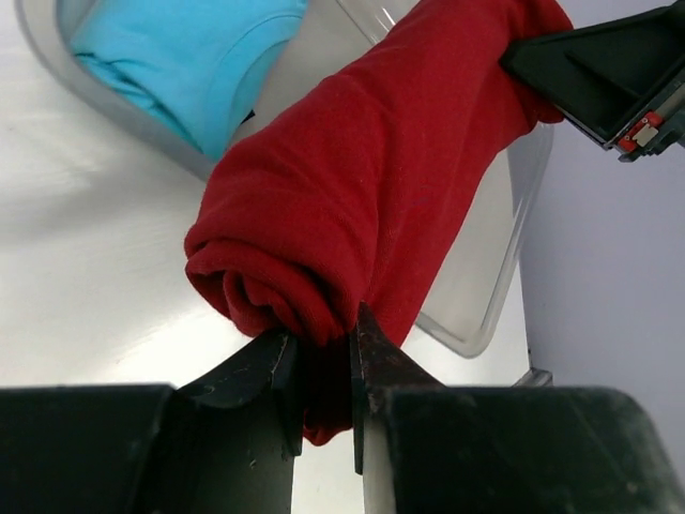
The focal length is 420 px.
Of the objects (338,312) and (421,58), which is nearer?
(338,312)

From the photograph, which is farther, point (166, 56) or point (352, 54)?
point (352, 54)

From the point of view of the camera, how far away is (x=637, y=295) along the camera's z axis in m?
0.560

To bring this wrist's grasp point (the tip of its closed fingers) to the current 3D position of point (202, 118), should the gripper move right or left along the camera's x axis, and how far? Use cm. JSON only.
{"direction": "left", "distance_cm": 8.2}

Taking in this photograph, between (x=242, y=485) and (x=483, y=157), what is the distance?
8.36 inches

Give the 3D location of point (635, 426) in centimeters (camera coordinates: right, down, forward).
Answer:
(2.4, 1.3, 3.4)

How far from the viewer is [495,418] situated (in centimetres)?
3.2

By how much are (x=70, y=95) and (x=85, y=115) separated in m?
0.012

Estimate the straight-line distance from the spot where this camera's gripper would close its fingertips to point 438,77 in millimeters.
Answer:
108

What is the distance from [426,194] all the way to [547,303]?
0.573 m

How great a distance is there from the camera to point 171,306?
0.972ft

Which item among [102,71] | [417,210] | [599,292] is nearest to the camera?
[417,210]

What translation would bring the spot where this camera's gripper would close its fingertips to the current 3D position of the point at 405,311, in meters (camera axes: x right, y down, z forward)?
(0.029, 0.002, 0.012)

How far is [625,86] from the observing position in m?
0.213

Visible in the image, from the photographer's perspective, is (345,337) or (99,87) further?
(99,87)

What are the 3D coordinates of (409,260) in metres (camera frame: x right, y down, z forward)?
(0.025, -0.001, 0.163)

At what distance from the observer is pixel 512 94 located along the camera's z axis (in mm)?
251

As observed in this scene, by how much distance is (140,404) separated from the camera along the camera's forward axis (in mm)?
33

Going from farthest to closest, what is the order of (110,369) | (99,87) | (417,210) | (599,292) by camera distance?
(599,292)
(110,369)
(99,87)
(417,210)

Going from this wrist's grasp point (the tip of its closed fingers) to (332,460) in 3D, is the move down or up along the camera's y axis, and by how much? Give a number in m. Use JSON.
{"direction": "down", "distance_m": 0.171}

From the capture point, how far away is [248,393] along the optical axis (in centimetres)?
7.1

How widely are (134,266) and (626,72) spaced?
31.0 centimetres

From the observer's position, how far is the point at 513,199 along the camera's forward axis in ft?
1.935

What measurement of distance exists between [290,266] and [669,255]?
0.589 meters

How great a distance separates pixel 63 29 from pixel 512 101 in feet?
0.772

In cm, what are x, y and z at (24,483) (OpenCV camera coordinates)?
(-2.3, 1.6, 3.0)

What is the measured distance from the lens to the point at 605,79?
0.715 feet
